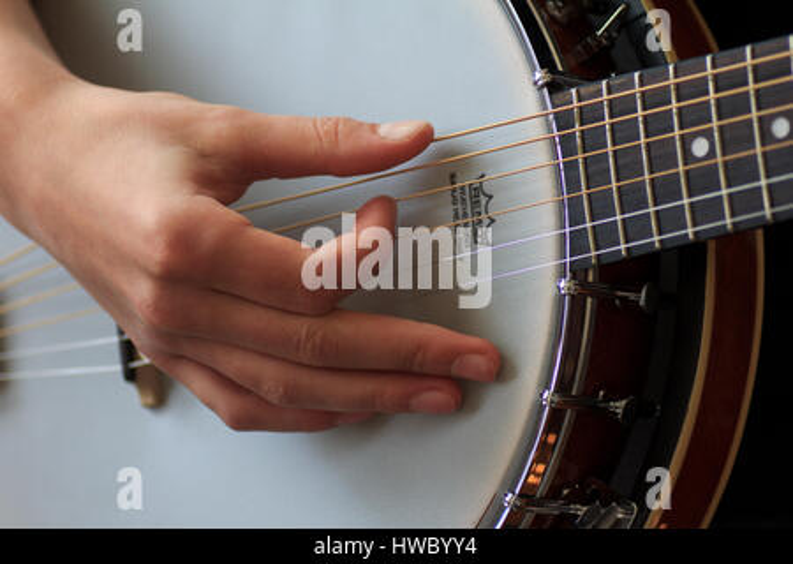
Operator: Can u tell how long the fret wire at (719, 145) is
Robot: roughly 4.7 cm
Operator: how far is it the metal hardware on rim at (610, 293) to the fret wire at (719, 145)
Robot: roughly 5.6 cm
